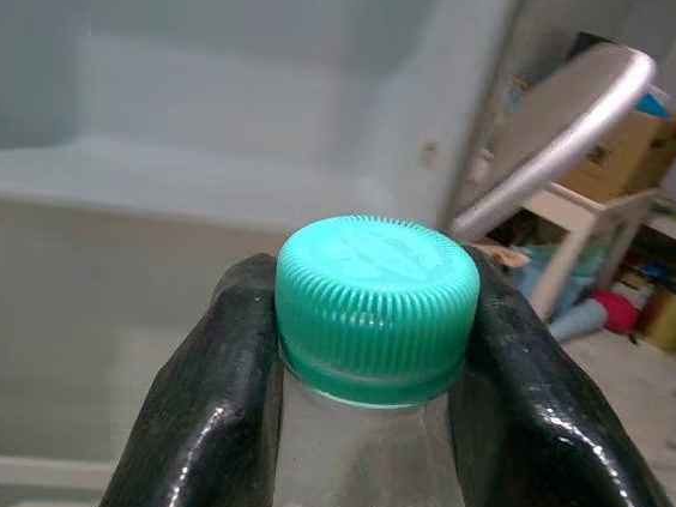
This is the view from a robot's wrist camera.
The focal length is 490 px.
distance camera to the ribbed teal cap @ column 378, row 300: 2.5 in
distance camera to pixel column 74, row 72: 11.1 in
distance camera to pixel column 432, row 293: 2.6 in
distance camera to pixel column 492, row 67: 9.1 in
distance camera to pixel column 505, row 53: 8.9 in
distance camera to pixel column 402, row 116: 11.8 in
